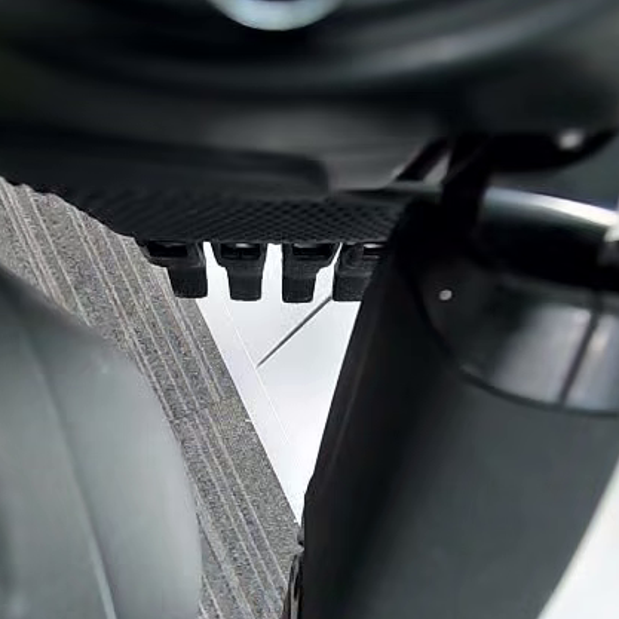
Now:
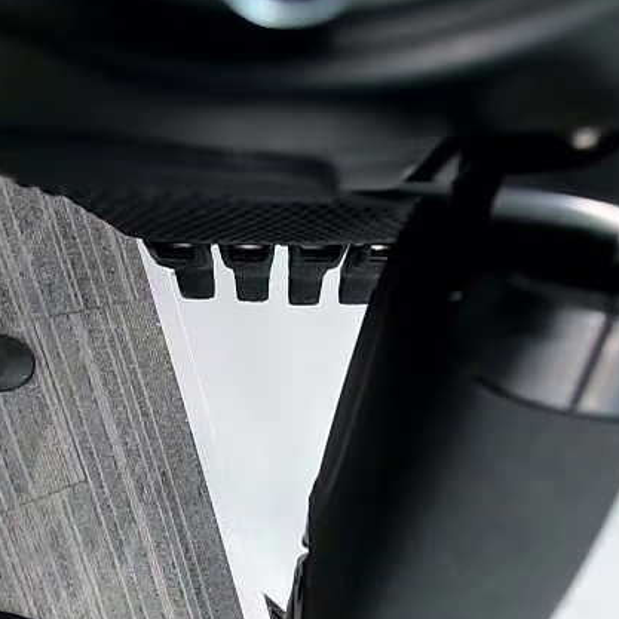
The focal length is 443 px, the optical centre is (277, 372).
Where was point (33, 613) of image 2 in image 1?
out of view
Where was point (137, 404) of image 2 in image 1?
[241, 513]
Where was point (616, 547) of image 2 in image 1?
out of view
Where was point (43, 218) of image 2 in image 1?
[124, 339]
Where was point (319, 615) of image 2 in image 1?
on the gripper
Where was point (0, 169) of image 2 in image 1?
on the gripper
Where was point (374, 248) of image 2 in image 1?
on the gripper
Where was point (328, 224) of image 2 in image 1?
on the gripper
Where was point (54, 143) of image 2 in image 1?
on the gripper
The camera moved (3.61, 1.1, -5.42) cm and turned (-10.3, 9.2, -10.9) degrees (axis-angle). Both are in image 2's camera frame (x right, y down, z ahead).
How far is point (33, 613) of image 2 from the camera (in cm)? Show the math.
In image 1: out of view, so can't triangulate
Depth: about 53.9 cm
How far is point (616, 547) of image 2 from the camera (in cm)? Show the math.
In image 1: out of view, so can't triangulate
Depth: about 17.1 cm
